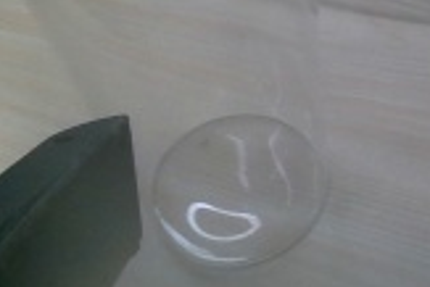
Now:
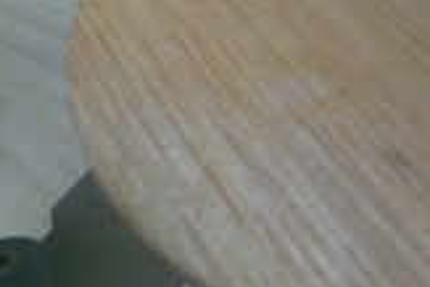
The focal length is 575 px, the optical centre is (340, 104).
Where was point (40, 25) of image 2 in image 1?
out of view
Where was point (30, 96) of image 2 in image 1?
out of view
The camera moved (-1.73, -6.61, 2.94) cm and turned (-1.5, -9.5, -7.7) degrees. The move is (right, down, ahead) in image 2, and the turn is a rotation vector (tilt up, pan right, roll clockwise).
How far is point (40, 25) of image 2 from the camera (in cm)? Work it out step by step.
Match in image 1: out of view, so can't triangulate
Estimated depth ≈ 29.4 cm
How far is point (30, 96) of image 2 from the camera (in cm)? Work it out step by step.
Match in image 1: out of view, so can't triangulate
Estimated depth ≈ 26.3 cm
